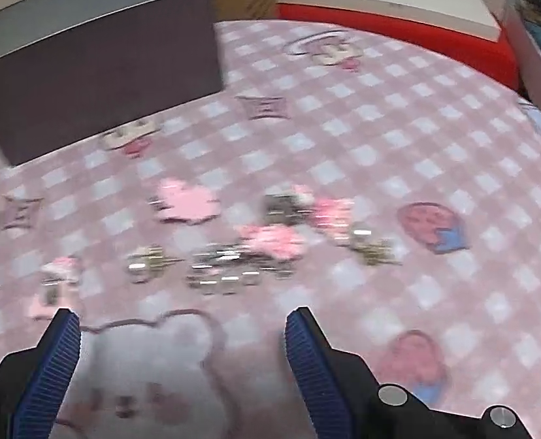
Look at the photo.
<question>Say which is nearer to the lens: point 26,20 or point 495,209. Format: JSON</question>
<answer>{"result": "point 495,209"}</answer>
<question>What's the z-distance of point 470,157 from the camera, in meters? Format: JSON</question>
<answer>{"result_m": 0.199}</answer>
<question>how far away is point 187,162 from the camera in this shot
Use meters. Format: JSON</question>
<answer>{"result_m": 0.197}</answer>
